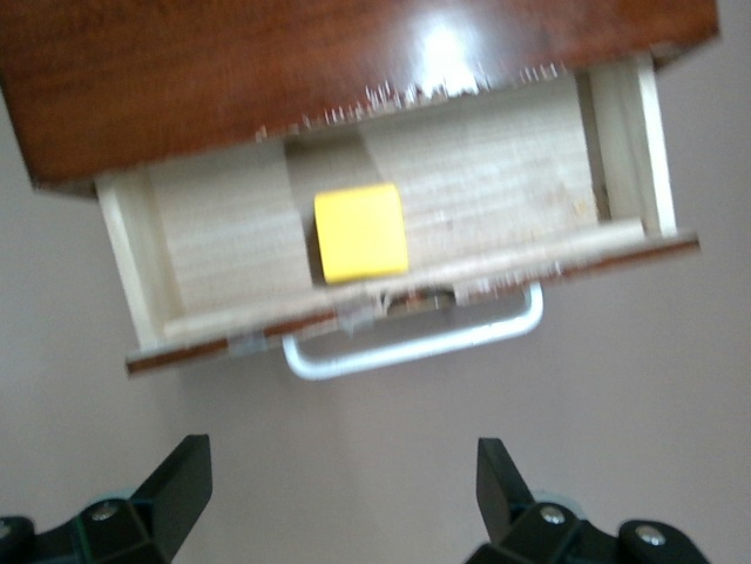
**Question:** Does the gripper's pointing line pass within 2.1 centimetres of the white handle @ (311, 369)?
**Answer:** no

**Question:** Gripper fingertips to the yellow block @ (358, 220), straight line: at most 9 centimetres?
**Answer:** no

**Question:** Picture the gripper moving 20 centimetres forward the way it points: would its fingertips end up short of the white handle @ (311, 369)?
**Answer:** no

